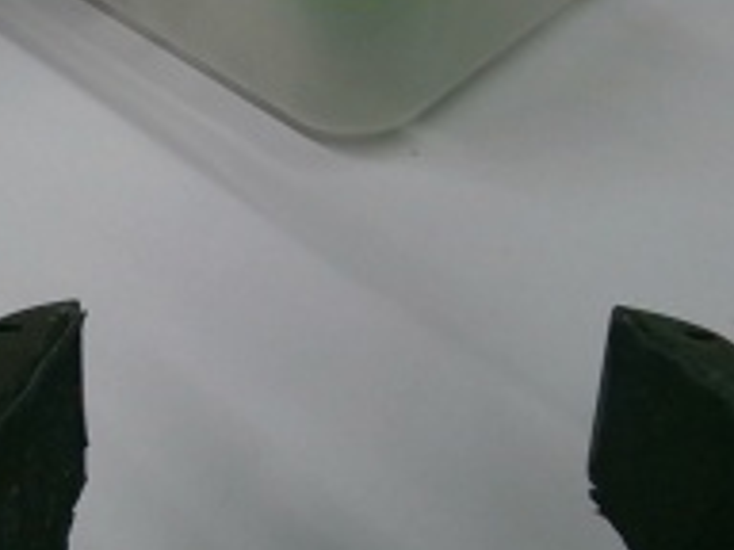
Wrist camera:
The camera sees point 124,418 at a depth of 16.0 cm.
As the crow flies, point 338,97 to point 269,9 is 2.6 cm.
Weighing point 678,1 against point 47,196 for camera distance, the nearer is point 47,196.
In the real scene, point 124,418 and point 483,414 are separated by 7.1 cm, point to point.
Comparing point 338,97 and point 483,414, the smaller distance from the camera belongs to point 483,414.
